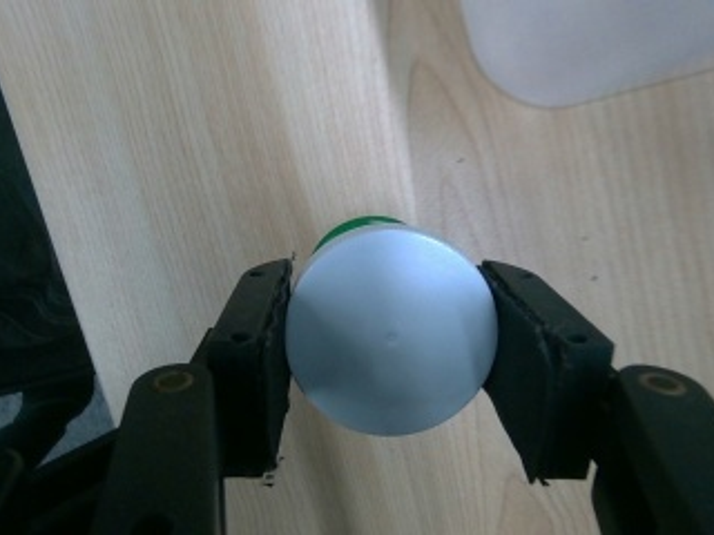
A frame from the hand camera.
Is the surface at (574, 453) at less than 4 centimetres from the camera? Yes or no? no
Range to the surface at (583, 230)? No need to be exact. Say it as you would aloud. seventeen centimetres
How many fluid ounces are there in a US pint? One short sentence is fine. A US pint holds 16 US fluid ounces.
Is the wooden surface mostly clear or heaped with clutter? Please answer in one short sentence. The wooden surface is mostly clear.
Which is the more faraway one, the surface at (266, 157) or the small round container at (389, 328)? the surface at (266, 157)
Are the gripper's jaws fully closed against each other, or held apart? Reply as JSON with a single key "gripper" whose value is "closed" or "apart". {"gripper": "apart"}
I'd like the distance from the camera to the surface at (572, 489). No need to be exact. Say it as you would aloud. eighteen centimetres
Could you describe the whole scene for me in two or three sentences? Seen from above, two black gripper fingers sit on either side of a round, silvery-grey object with a bit of green showing behind its top edge. Beneath it is a light wood-grain surface, with part of a pale, rounded-corner object at the upper right. Dark shapes are visible beyond the surface's edge on the left.
